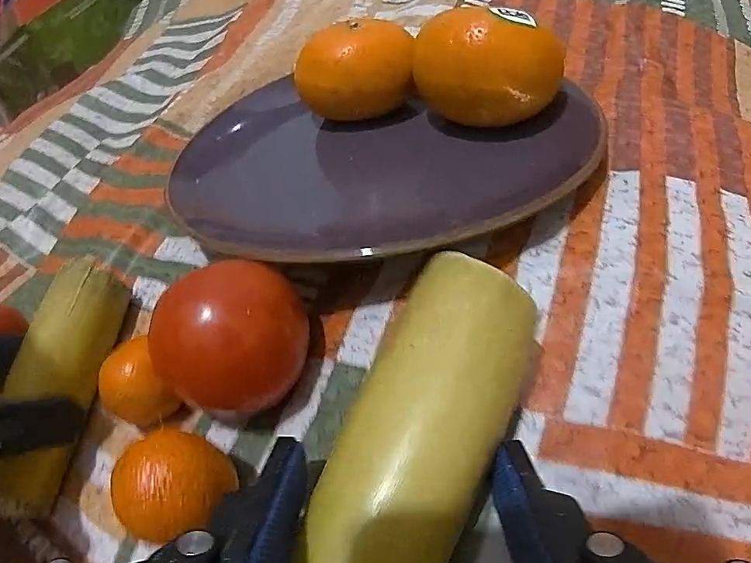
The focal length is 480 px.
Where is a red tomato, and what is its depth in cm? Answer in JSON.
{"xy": [230, 332], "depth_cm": 12.1}
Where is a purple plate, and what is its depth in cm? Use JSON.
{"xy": [274, 181], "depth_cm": 19.9}
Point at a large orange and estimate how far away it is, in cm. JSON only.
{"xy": [485, 70], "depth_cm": 17.1}
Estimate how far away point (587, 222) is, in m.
0.153
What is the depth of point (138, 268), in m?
0.201
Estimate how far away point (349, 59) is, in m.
0.196
